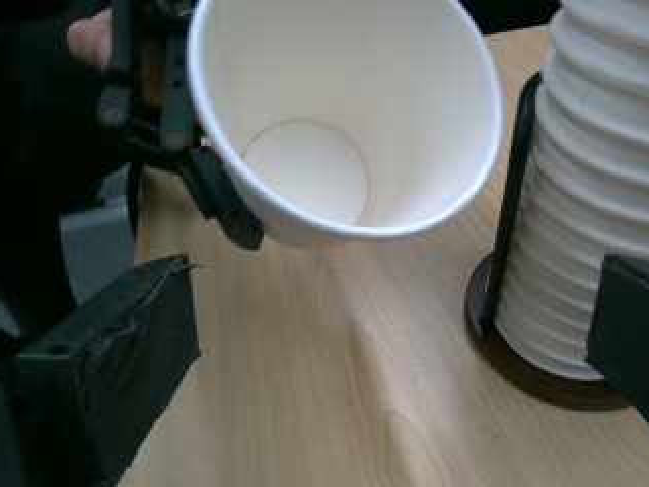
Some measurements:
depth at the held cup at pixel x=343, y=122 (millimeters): 190
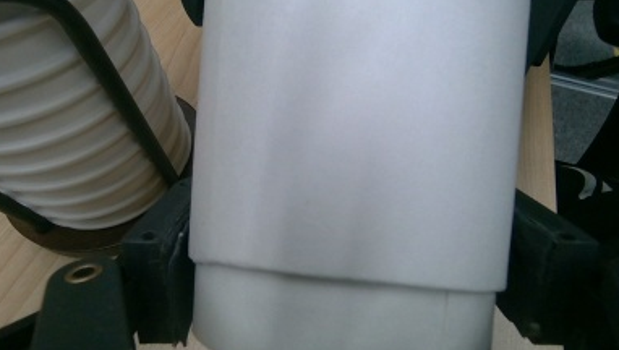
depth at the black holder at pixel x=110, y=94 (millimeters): 114
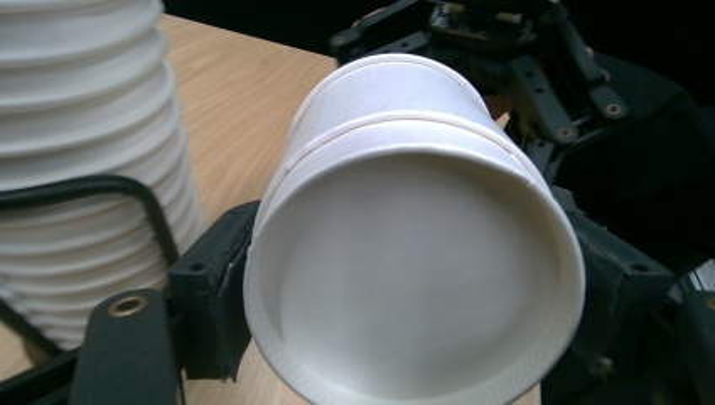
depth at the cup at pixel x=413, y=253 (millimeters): 69
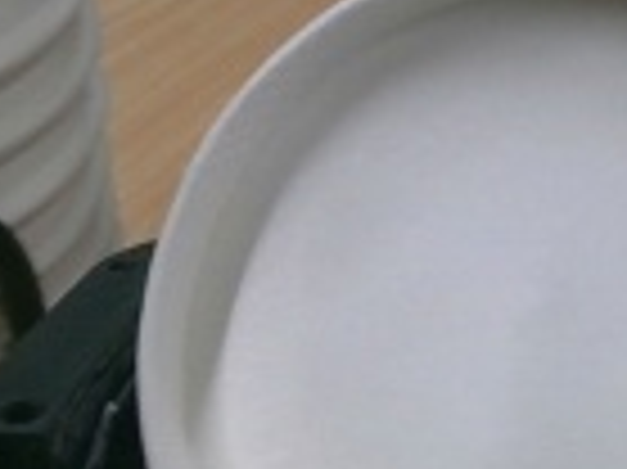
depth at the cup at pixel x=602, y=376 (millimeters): 70
